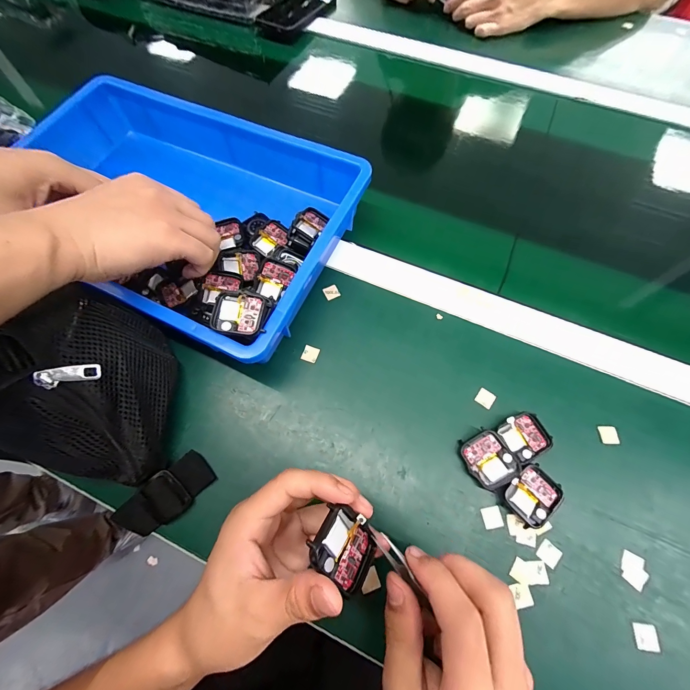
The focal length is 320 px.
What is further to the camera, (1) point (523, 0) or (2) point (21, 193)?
(1) point (523, 0)

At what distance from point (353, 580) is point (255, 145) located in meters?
0.431

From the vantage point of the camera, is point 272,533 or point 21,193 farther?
point 21,193

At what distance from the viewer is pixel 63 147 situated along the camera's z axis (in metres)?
0.387

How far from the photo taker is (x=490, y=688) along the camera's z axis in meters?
0.155

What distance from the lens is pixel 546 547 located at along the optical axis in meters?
0.260

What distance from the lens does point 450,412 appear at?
303 mm

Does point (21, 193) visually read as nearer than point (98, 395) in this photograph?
No

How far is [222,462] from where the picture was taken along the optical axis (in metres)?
0.286

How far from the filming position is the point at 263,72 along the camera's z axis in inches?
25.86

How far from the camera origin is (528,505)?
265 millimetres

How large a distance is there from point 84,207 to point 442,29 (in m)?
0.695

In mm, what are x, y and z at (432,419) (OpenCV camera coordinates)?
(83, 71, 301)

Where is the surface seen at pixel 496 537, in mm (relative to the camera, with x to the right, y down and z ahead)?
(125, 159, 263)

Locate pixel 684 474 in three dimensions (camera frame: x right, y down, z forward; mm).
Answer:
(300, 115, 280)

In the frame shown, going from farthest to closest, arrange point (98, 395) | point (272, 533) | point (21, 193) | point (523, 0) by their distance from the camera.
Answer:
point (523, 0) → point (21, 193) → point (98, 395) → point (272, 533)

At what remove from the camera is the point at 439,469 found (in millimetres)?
284

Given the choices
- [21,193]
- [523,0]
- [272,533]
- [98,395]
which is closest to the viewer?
[272,533]

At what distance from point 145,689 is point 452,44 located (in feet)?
2.986

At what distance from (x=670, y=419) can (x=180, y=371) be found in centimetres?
46.4

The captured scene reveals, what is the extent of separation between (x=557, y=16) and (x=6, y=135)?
861 millimetres

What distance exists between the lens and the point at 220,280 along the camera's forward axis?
0.307 m

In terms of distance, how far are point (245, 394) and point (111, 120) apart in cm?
41.4
